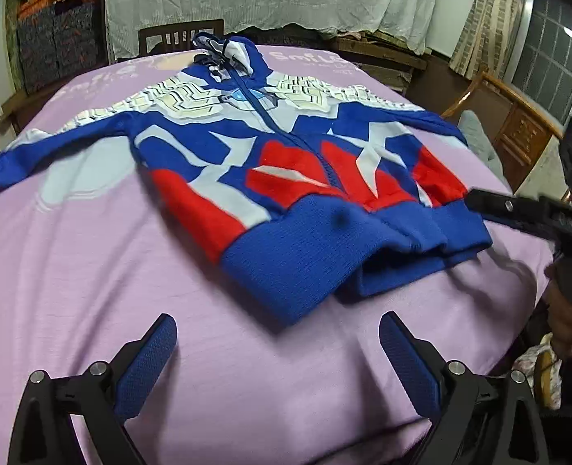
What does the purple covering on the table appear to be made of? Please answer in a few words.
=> Fabric or cloth
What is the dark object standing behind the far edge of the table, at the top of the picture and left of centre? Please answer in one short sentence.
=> It is a chair.
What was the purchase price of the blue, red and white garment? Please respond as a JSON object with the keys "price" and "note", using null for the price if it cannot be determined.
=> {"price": null, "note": "The purchase price cannot be determined from the photo."}
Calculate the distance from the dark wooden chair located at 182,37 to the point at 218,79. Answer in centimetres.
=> Approximately 75.3cm.
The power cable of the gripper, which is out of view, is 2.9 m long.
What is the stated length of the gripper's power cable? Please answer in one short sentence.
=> The gripper's power cable is stated to be 2.9 m long.
